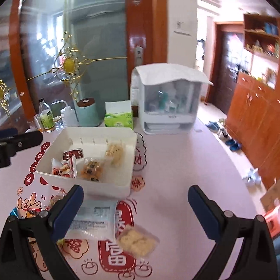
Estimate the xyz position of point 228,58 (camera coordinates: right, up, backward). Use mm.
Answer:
(1918, 1783, -1944)

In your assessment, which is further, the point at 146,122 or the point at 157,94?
the point at 146,122

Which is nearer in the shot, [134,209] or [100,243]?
[100,243]

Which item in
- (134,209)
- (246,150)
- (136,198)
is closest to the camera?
(134,209)

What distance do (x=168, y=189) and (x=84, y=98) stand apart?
24.38 inches

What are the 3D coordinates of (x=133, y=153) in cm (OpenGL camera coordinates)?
(-2.5, -5.3, -49.9)

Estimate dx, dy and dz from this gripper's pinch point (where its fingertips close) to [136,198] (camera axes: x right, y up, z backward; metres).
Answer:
(-0.007, -0.126, -0.231)

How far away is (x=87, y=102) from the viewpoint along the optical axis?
58.1cm

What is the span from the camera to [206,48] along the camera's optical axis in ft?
7.312

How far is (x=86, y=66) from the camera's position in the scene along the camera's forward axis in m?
0.549

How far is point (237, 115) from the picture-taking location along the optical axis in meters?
1.623

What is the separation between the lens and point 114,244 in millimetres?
250

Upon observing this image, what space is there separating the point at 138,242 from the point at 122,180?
0.672 feet

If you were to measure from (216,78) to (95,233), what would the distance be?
11.182ft

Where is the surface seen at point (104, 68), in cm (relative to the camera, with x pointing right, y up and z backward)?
(-17.2, 36.1, -57.4)

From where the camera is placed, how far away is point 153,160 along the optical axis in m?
0.476

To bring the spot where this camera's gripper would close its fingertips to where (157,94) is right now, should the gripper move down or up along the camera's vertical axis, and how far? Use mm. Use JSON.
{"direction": "up", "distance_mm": 222}

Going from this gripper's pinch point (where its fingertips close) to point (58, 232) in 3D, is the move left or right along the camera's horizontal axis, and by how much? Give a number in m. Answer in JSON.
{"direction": "left", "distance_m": 0.047}

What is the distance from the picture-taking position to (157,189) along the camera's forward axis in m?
0.384

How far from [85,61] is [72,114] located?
283 millimetres

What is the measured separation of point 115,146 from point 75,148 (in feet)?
0.626

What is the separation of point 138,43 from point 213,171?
641 millimetres

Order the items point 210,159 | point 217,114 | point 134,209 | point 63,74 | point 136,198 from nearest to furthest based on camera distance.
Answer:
point 134,209
point 136,198
point 210,159
point 63,74
point 217,114

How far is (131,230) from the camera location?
0.260 metres

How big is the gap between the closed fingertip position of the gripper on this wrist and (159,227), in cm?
25.1

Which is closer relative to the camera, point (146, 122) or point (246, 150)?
point (146, 122)

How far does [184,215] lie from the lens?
1.023 feet
